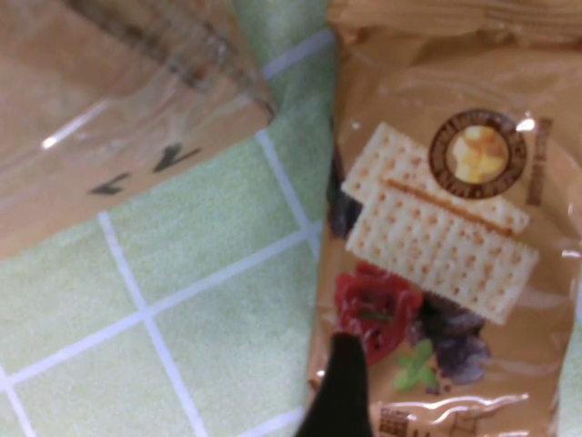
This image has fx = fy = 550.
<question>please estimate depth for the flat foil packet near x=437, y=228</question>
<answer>13.0 centimeters.</answer>
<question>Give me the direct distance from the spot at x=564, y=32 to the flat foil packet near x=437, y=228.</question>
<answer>5.3 centimeters.</answer>
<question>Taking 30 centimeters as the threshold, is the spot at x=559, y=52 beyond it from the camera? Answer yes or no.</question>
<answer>No.</answer>
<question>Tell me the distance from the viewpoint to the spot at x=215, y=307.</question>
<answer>15.2 centimeters.</answer>
